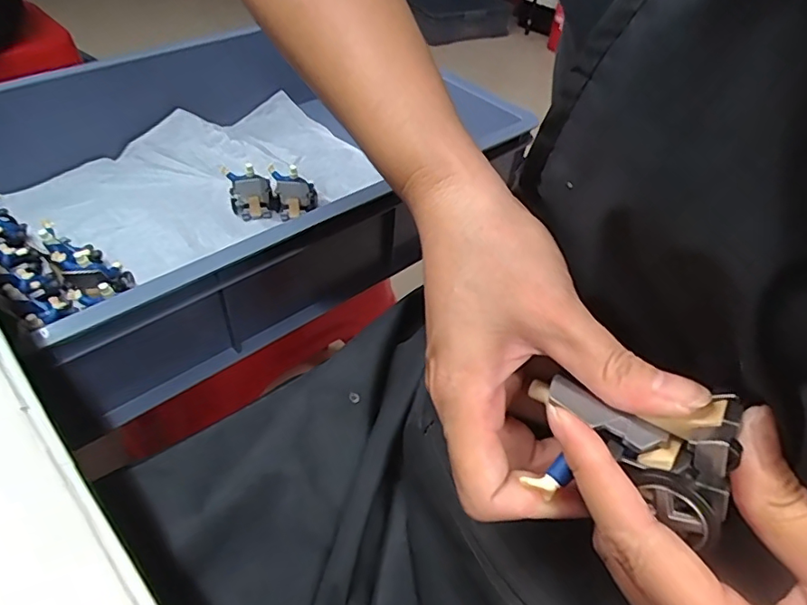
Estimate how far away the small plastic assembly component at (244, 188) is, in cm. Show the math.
Edges: (247, 163), (262, 218)
Real size ≈ 6.6 cm
Size in pixels = √((262 - 247)² + (218 - 163)²) = 57 px
Focal length ≈ 540 px
Distance = focal length × real size / size in pixels = 540 × 6.6 / 57 = 62.5 cm
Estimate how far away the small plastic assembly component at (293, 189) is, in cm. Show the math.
Edges: (272, 165), (284, 221)
Real size ≈ 6.5 cm
Size in pixels = √((284 - 272)² + (221 - 165)²) = 57 px
Distance = focal length × real size / size in pixels = 540 × 6.5 / 57 = 61.6 cm
